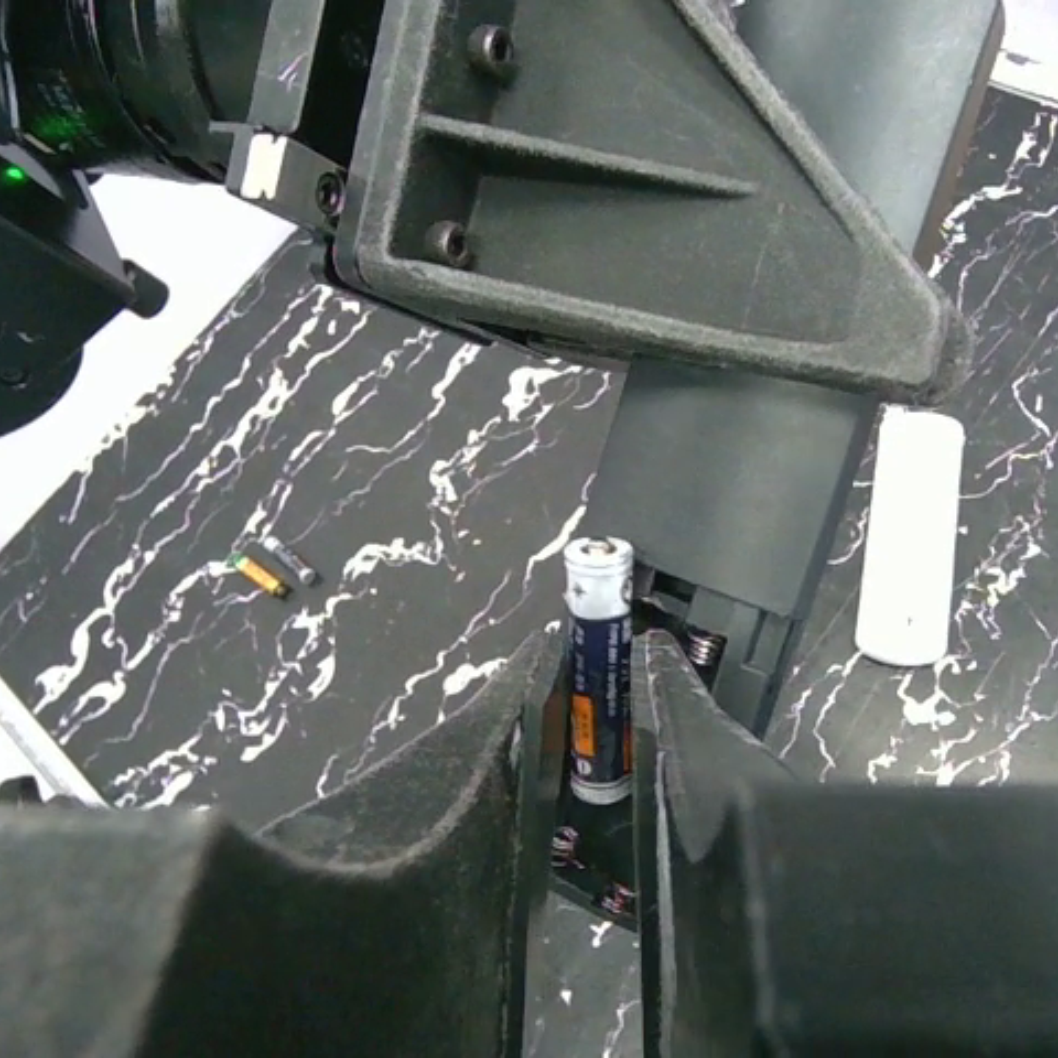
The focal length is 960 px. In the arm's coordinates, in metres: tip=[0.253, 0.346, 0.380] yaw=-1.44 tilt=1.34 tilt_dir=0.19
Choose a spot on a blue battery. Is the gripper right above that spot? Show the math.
Blue battery: at (598, 583)
Where the gripper would land: (592, 651)
Error right in the picture ≈ 0.006 m
Error up in the picture ≈ 0.003 m
Picture right, in the arm's axes = (cos(yaw), sin(yaw)) = (cos(-1.44), sin(-1.44)) = (0.130, -0.991)
Picture up, in the arm's axes = (-sin(yaw), cos(yaw)) = (0.991, 0.130)
Move = error right × picture right + error up × picture up = 0.006 × (0.130, -0.991) + 0.003 × (0.991, 0.130) = (0.004, -0.006) m
Target = tip + move = (0.253, 0.346) + (0.004, -0.006) = (0.257, 0.340) m
Distance to move = √(0.004² + (-0.006)²) = 0.007 m
Lined up (within 0.02 m)? 0.007 < 0.02, so yes
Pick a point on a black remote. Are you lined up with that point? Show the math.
Black remote: at (765, 497)
Where the gripper would land: (592, 651)
Error right in the picture ≈ 0.029 m
Error up in the picture ≈ 0.016 m
Picture right, in the arm's axes = (cos(yaw), sin(yaw)) = (cos(-1.44), sin(-1.44)) = (0.130, -0.991)
Picture up, in the arm's axes = (-sin(yaw), cos(yaw)) = (0.991, 0.130)
Move = error right × picture right + error up × picture up = 0.029 × (0.130, -0.991) + 0.016 × (0.991, 0.130) = (0.020, -0.027) m
Target = tip + move = (0.253, 0.346) + (0.020, -0.027) = (0.273, 0.319) m
Distance to move = √(0.020² + (-0.027)²) = 0.034 m
Lined up (within 0.02 m)? 0.034 ≥ 0.02, so no
